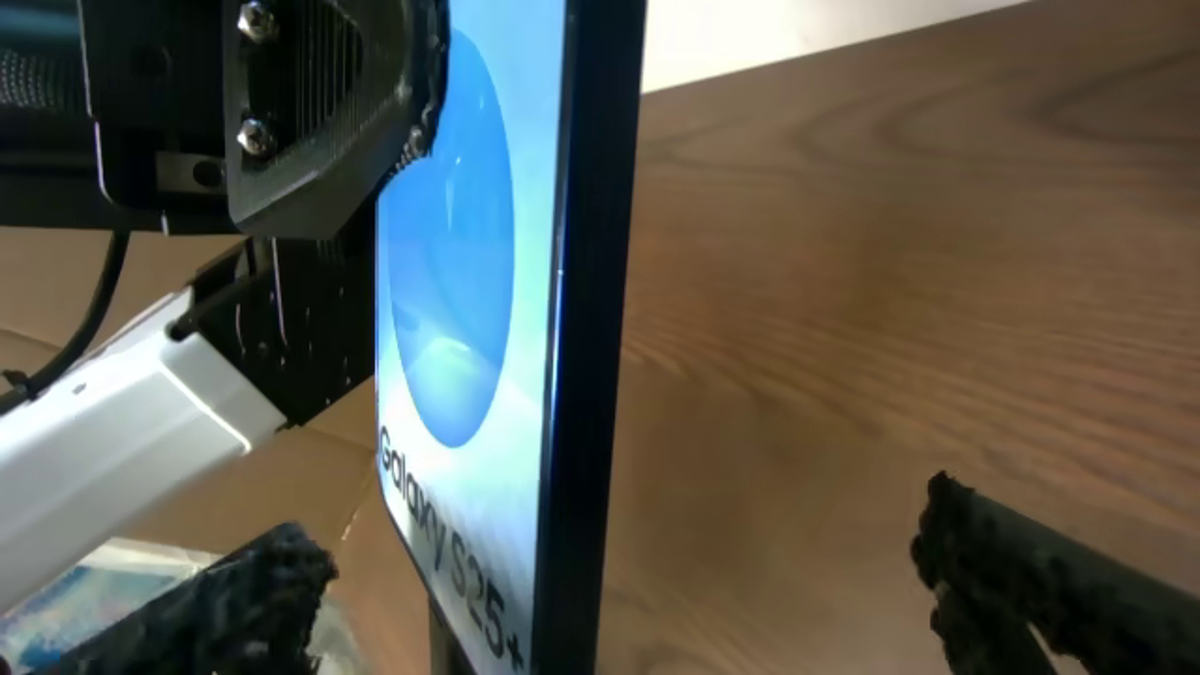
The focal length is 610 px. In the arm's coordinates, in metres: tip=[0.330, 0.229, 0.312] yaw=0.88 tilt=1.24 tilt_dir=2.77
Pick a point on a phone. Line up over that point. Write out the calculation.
Phone: pixel (471, 319)
Where the gripper would land: (593, 558)
Gap right in the picture ≈ 0.016 m, ignoring height (the point only appears left of the landing spot because of the viewpoint)
Gap up in the picture ≈ 0.016 m
Picture right, in the arm's axes = (cos(yaw), sin(yaw)) = (cos(0.88), sin(0.88)) = (0.637, 0.771)
Picture up, in the arm's axes = (-sin(yaw), cos(yaw)) = (-0.771, 0.637)
Move = gap right · picture right + gap up · picture up = 0.016 · (0.637, 0.771) + 0.016 · (-0.771, 0.637) = (-0.002, 0.023) m
Target = tip + move = (0.330, 0.229) + (-0.002, 0.023) = (0.328, 0.252) m
Length of the move = √((-0.002)² + 0.023²) = 0.023 m
Already lined up (within 0.02 m)? 0.023 ≥ 0.02, so no
